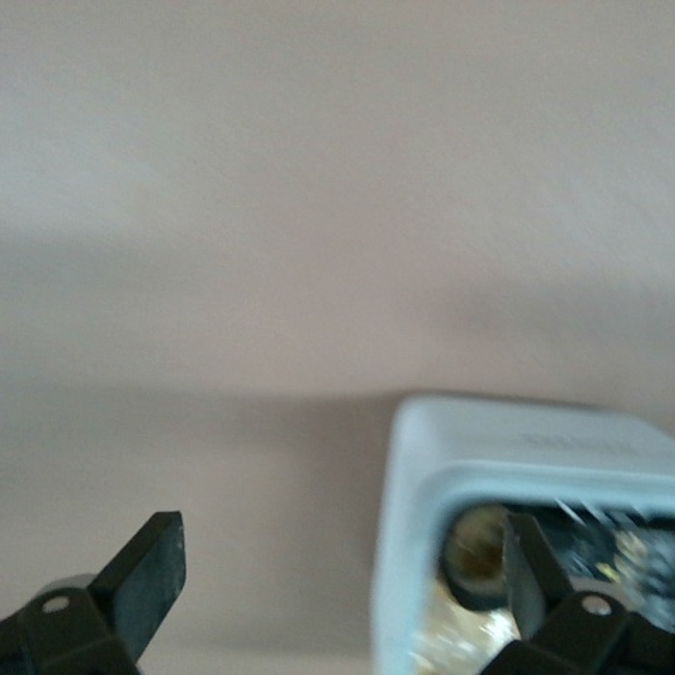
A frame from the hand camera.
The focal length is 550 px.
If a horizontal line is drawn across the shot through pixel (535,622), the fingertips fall above it.
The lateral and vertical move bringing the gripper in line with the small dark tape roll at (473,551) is 4 cm right and 1 cm down.
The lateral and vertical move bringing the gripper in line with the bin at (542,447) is 8 cm right and 2 cm up.
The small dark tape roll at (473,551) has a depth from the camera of 19 cm.
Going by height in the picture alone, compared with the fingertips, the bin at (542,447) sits higher.
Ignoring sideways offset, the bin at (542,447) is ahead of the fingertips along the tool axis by 5 cm.
